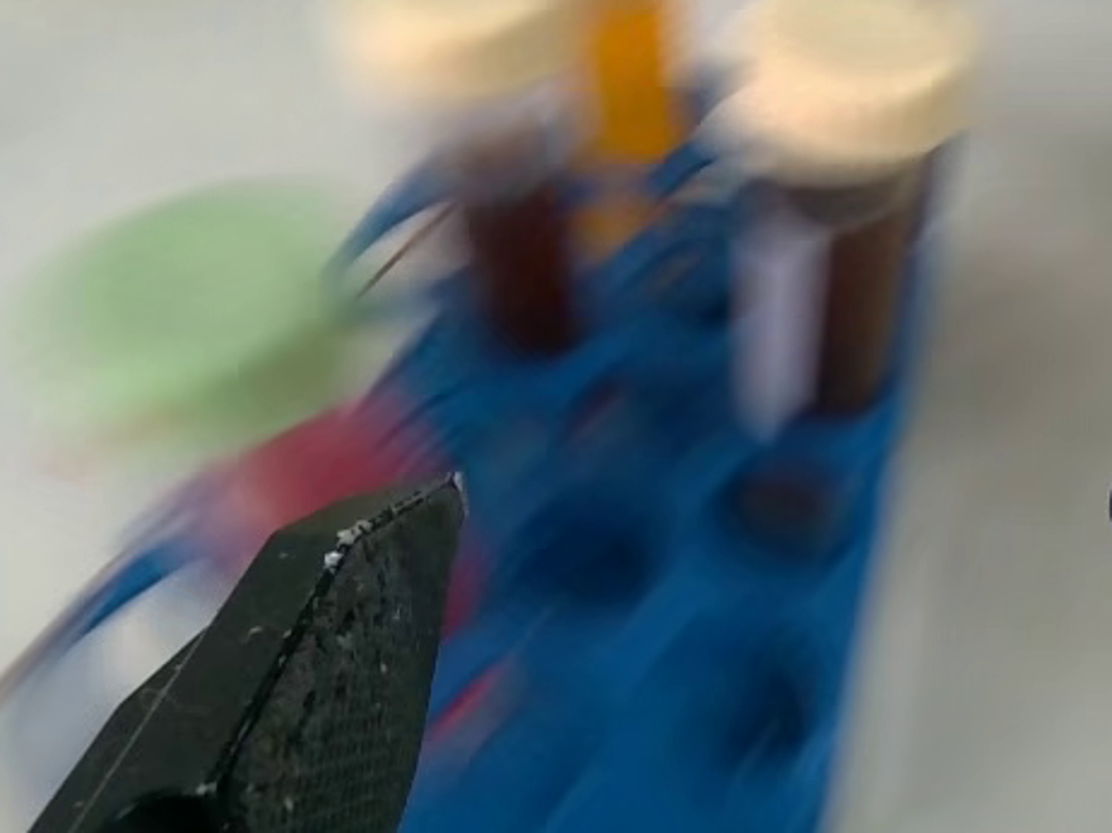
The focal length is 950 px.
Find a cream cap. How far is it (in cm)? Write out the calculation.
Position in the image: (853, 58)
Endpoints: (737, 74), (971, 74)
Size in pixels = 971 - 737 = 234 px
Actual size ≈ 3.7 cm
Distance = focal length · actual size / size in pixels = 950 · 3.7 / 234 = 15.0 cm
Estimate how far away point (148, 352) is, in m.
0.12
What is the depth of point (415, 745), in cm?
8.4
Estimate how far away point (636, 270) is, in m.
0.23
